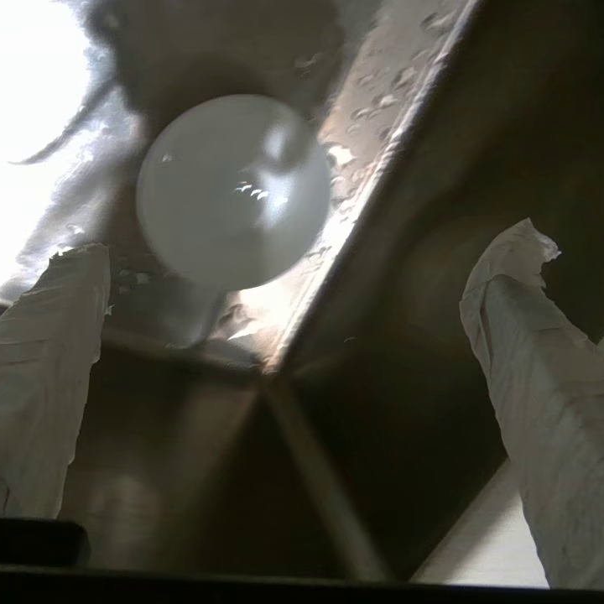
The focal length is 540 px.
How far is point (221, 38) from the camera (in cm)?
32.3
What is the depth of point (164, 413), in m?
0.376
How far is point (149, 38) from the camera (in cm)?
31.3
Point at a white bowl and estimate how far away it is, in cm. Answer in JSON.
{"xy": [234, 173], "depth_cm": 36.2}
